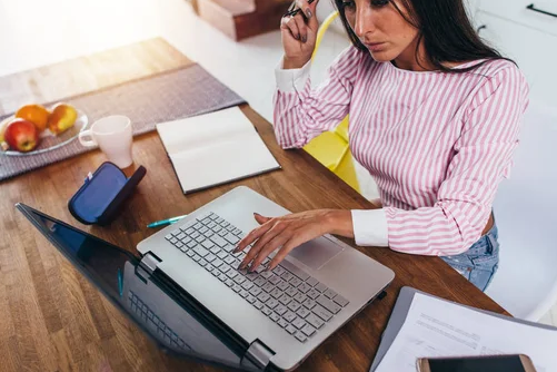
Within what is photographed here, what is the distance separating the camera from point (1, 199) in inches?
45.4

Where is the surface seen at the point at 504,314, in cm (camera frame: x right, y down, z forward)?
(35, 20, 78)

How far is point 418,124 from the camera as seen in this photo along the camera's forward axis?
1.09 metres

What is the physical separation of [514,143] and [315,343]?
1.86 feet

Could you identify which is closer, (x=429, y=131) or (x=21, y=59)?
(x=429, y=131)

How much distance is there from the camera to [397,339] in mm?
751

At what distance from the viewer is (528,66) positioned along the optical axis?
83.6 inches

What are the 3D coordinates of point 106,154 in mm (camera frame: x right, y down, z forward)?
(-405, -74, 1208)

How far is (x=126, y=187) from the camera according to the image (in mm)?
1061

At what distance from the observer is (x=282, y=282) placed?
0.86 meters

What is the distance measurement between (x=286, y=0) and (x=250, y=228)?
11.5 ft

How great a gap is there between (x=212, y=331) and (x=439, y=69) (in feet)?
2.30

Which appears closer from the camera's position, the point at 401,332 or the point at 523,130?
the point at 401,332

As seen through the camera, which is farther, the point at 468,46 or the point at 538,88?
the point at 538,88

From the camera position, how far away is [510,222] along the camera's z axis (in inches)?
48.4

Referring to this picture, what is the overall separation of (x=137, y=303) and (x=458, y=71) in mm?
760

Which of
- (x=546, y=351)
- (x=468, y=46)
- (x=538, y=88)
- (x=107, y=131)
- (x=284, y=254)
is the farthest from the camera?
(x=538, y=88)

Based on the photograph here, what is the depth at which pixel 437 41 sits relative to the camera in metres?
1.02

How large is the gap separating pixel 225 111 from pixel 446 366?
90cm

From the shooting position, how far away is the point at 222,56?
12.6 ft

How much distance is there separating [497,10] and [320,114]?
138 centimetres

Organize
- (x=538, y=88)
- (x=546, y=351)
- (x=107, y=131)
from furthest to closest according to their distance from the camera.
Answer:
(x=538, y=88) → (x=107, y=131) → (x=546, y=351)

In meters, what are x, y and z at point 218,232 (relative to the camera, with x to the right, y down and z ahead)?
(-0.12, 0.09, 0.99)
